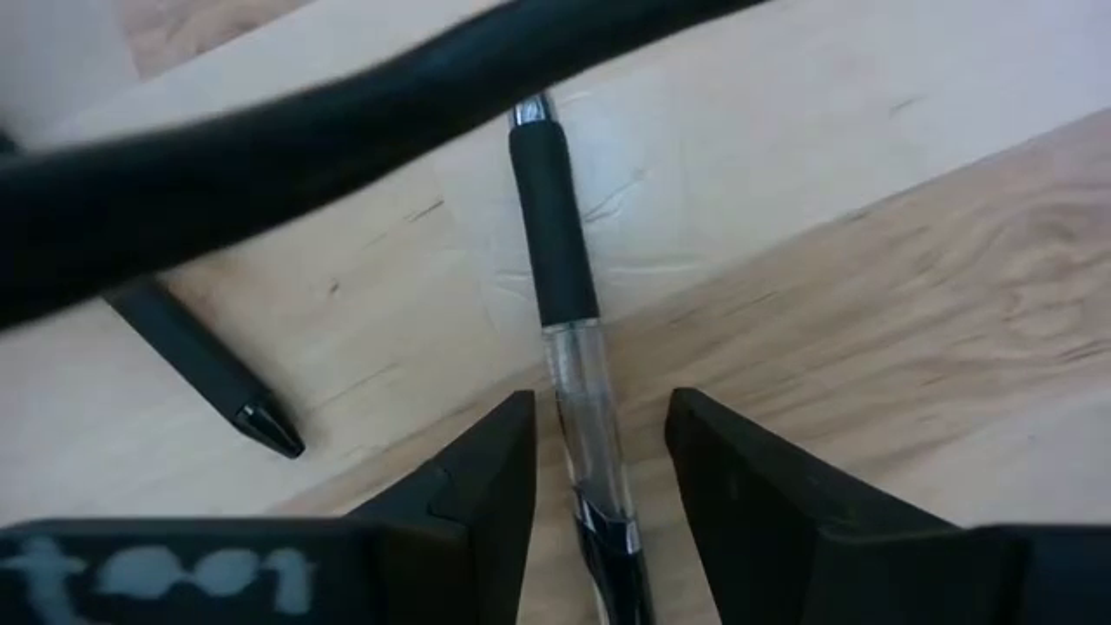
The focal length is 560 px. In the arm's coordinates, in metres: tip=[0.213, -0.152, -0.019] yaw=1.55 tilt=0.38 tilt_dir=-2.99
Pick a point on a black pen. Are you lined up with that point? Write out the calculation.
Black pen: at (561, 276)
Going straight down, the gripper lands at: (611, 416)
Error right in the picture ≈ -0.009 m
Error up in the picture ≈ 0.027 m
Picture right, in the arm's axes = (cos(yaw), sin(yaw)) = (cos(1.55), sin(1.55)) = (0.021, 1.000)
Picture up, in the arm's axes = (-sin(yaw), cos(yaw)) = (-1.000, 0.021)
Move = error right × picture right + error up × picture up = -0.009 × (0.021, 1.000) + 0.027 × (-1.000, 0.021) = (-0.027, -0.008) m
New position = tip + move = (0.213, -0.152) + (-0.027, -0.008) = (0.186, -0.160) m
Length of the move = √((-0.027)² + (-0.008)²) = 0.028 m
Lined up (within 0.02 m)? 0.028 ≥ 0.02, so no
